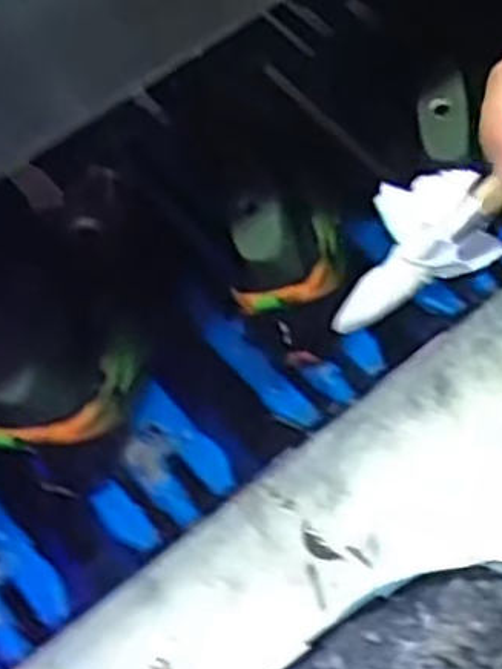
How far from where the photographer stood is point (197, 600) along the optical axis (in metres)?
0.645

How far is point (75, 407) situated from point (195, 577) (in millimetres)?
132

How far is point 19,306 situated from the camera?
2.132 feet

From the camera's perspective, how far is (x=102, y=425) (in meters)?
0.698

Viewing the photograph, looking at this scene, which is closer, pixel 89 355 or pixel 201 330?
pixel 89 355

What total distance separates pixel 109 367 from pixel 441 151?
26.6 centimetres

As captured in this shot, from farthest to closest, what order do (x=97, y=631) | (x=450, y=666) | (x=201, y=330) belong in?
1. (x=201, y=330)
2. (x=97, y=631)
3. (x=450, y=666)

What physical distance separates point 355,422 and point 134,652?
0.682 ft

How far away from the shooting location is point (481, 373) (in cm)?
71.0

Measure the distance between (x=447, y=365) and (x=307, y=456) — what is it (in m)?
0.121

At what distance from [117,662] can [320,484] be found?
17.1 centimetres

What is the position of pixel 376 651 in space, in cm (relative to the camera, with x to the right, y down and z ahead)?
(7.5, 19.1, 59.7)

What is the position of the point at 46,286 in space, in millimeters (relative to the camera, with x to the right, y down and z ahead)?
(-126, -29, 664)

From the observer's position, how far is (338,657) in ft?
1.948

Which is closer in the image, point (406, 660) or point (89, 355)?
point (406, 660)

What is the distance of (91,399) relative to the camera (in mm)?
682

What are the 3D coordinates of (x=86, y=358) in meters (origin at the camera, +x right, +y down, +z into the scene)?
(-0.105, 0.016, 0.682)

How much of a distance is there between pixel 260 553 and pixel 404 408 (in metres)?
0.141

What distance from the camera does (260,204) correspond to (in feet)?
2.186

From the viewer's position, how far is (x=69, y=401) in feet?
2.168

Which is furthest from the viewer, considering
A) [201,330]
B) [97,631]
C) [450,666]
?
[201,330]

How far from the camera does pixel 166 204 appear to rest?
0.821 m
